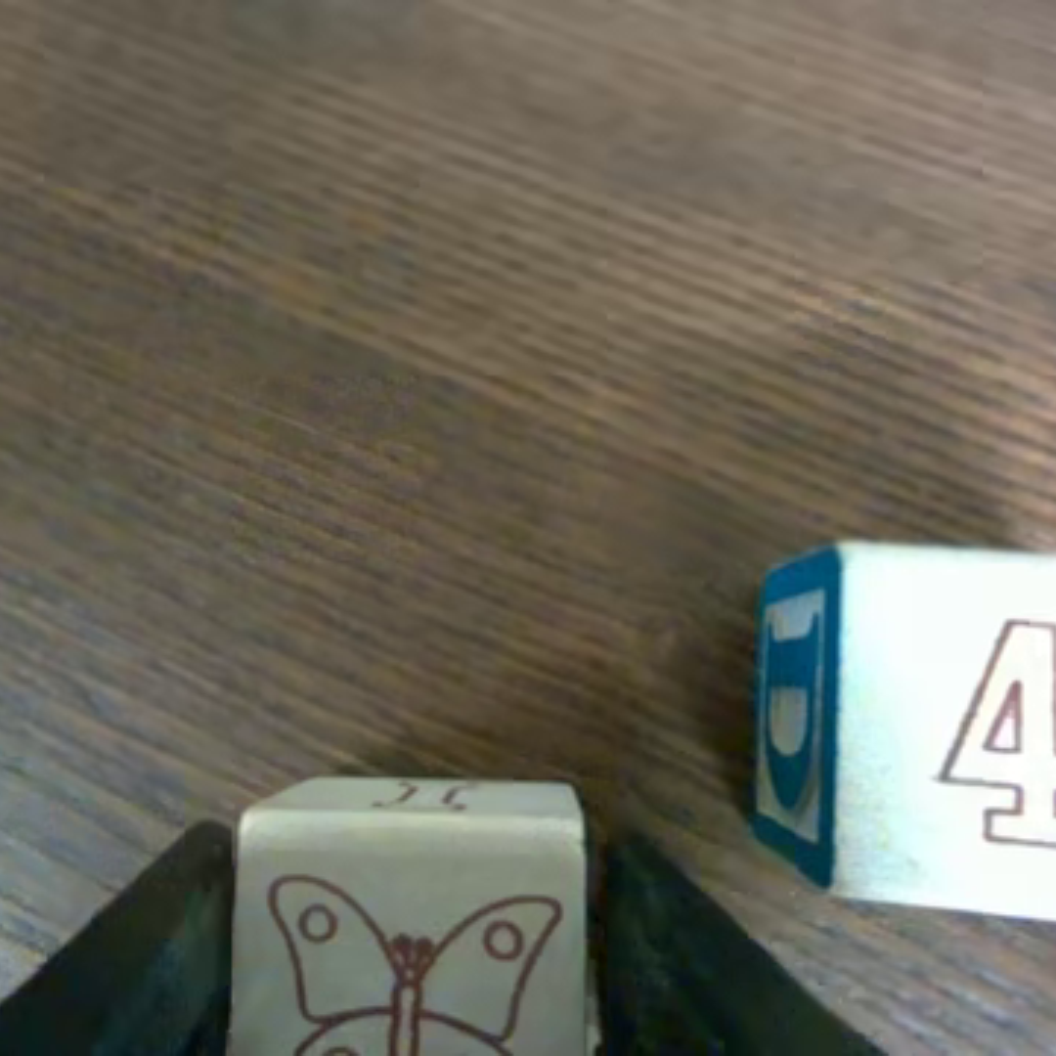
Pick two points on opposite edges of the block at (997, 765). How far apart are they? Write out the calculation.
Real size ≈ 3.0 cm
Edge pixels: (988, 910), (1011, 556)
Apparent size = √((1011 − 988)² + (910 − 556)²) = 355 px
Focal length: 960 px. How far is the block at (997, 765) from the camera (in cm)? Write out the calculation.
Depth = focal length × real size ÷ apparent size = 960 × 3.0 ÷ 355 = 8.1 cm
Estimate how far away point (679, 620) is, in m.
0.114
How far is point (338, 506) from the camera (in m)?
0.122
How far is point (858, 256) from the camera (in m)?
0.119
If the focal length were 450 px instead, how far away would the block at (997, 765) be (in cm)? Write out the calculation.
Depth = focal length × real size ÷ apparent size = 450 × 3.0 ÷ 355 = 3.8 cm
